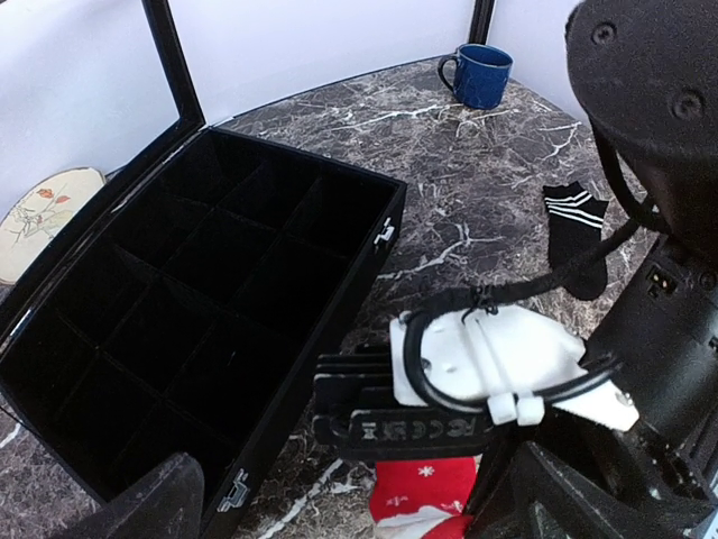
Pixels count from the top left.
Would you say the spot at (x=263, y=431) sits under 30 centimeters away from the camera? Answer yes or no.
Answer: yes
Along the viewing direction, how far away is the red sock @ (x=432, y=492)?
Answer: 24.2 centimeters
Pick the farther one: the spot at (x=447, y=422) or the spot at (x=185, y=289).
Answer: the spot at (x=185, y=289)
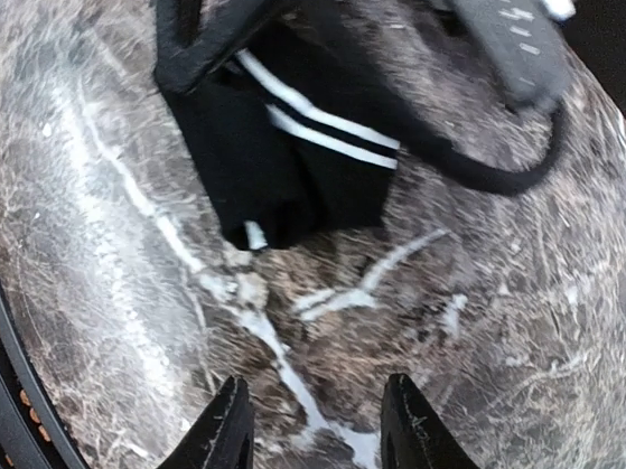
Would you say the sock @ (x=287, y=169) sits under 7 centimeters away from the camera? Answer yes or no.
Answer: no
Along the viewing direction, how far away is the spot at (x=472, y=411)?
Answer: 15.8 centimeters
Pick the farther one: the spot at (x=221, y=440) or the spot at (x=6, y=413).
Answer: the spot at (x=6, y=413)
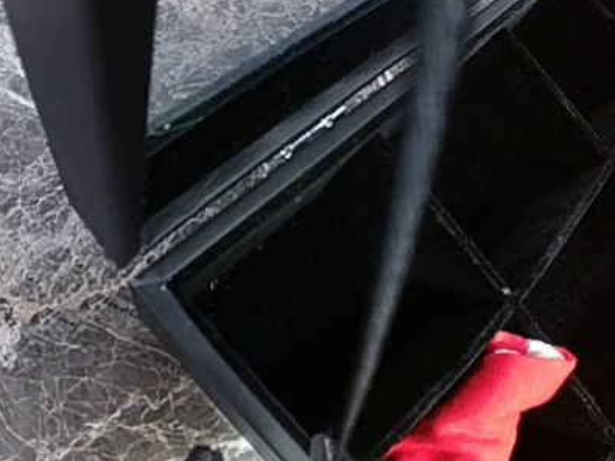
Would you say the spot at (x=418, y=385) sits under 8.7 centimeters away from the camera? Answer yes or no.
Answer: no
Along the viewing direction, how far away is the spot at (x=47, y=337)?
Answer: 17.7 centimeters
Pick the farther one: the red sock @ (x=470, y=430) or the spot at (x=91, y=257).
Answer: the spot at (x=91, y=257)
